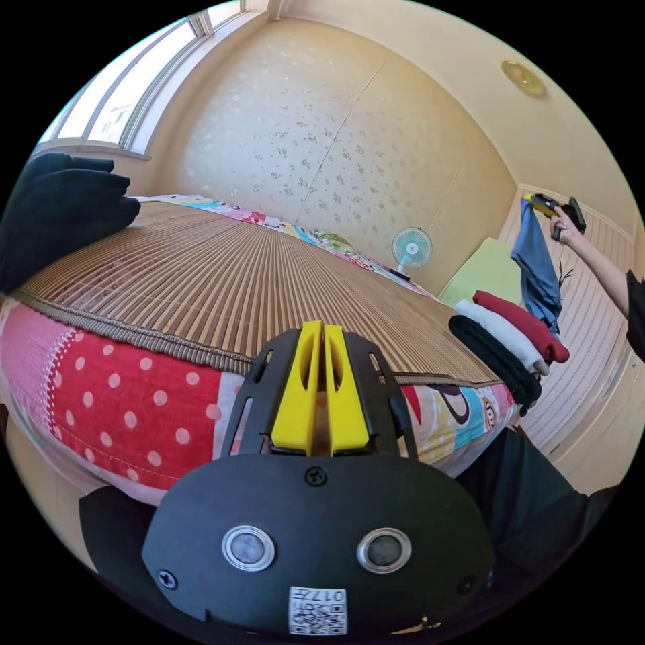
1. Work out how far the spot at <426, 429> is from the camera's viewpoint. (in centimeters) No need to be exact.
It's roughly 17 cm from the lens.
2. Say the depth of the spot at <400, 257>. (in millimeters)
Estimated at 1797 mm.
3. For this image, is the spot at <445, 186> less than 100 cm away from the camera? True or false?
False
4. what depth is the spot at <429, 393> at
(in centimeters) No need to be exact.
Its depth is about 21 cm.
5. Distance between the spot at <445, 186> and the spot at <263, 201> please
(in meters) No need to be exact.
They're about 2.07 m apart.
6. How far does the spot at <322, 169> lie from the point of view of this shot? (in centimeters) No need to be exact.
137 cm.
